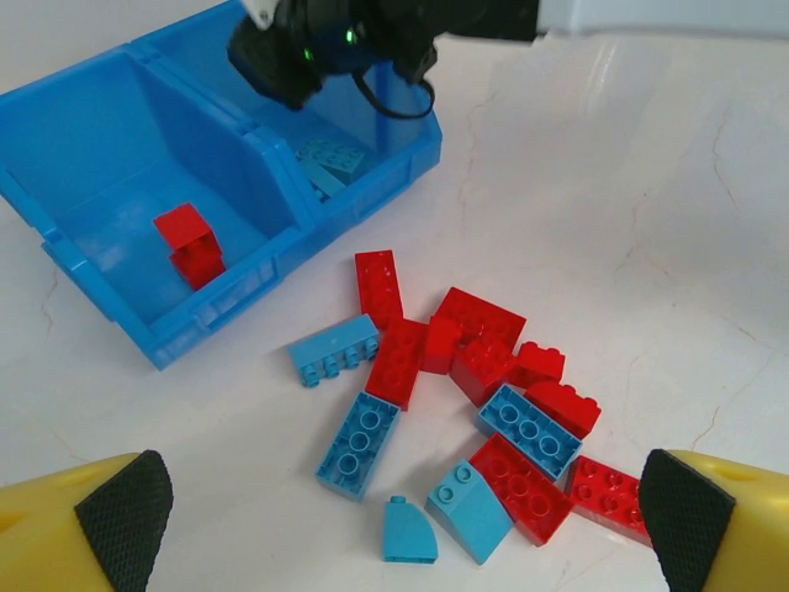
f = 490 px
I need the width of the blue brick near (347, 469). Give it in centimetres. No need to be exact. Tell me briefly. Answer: The width of the blue brick near (347, 469) is 3 cm.
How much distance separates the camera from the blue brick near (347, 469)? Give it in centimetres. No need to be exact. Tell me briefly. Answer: From the viewpoint of this photo, the blue brick near (347, 469) is 31 cm away.
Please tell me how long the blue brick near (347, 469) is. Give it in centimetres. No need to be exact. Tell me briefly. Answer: The estimate for the length of the blue brick near (347, 469) is 7 cm.
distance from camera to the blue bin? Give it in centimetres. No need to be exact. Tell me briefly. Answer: Seen from the camera, the blue bin lies at a depth of 46 cm.
